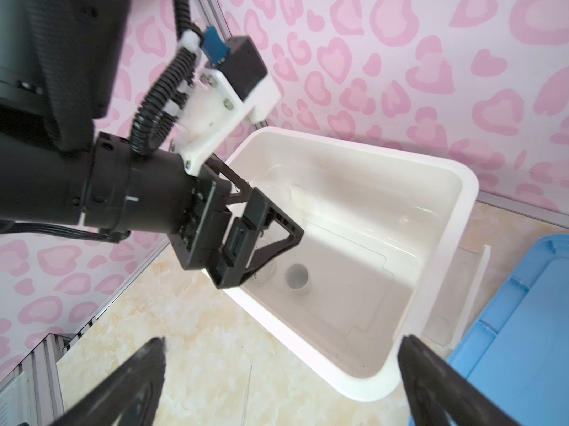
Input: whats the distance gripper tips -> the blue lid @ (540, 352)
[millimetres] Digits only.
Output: 356
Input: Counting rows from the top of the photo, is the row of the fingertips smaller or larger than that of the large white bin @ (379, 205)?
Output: larger
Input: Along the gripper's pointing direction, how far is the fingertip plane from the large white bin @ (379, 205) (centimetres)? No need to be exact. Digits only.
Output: 26
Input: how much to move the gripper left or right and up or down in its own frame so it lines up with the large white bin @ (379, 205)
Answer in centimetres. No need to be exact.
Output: right 15, down 6
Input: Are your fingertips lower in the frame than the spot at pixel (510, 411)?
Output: no
